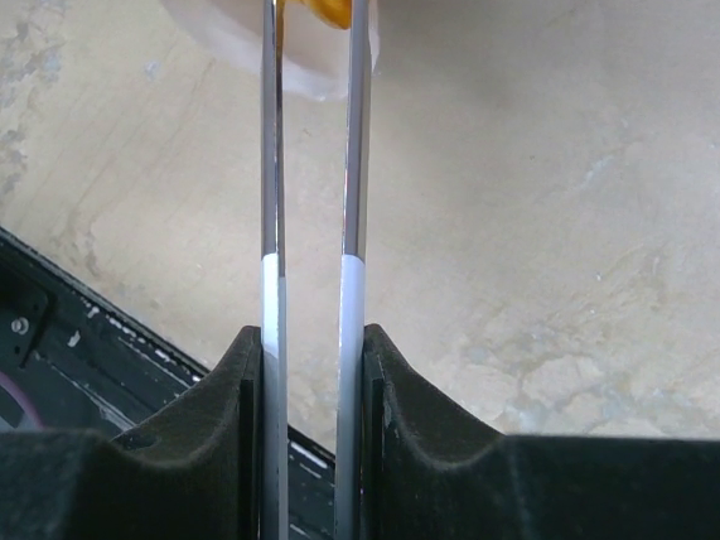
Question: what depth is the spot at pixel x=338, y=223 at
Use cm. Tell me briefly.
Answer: The camera sees the spot at pixel x=338, y=223 at a depth of 37.0 centimeters.

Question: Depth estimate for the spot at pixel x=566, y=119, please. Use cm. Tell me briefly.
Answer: The spot at pixel x=566, y=119 is at a depth of 33.3 centimeters.

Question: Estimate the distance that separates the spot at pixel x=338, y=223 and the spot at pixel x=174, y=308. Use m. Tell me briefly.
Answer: The distance from the spot at pixel x=338, y=223 to the spot at pixel x=174, y=308 is 0.143 meters.

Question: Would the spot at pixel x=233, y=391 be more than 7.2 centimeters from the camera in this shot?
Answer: yep

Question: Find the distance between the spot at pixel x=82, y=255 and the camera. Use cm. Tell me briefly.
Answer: The spot at pixel x=82, y=255 lies at roughly 43.3 centimeters from the camera.

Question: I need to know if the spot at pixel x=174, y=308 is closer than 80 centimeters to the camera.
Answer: yep

